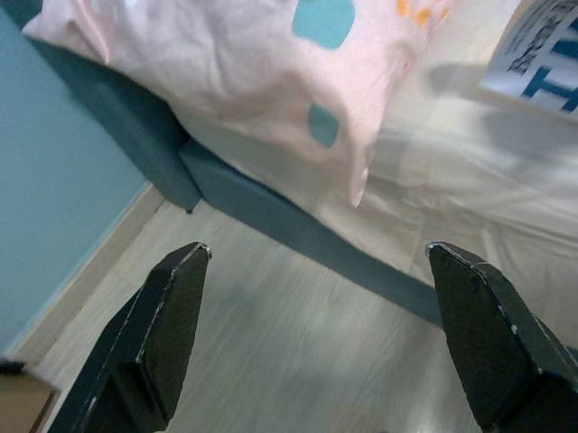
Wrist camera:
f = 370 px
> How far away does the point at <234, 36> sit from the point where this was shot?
Roughly 12.6 inches
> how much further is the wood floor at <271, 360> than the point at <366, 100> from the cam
Roughly 13.6 inches
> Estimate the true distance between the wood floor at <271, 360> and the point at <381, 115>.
Roughly 19.4 inches
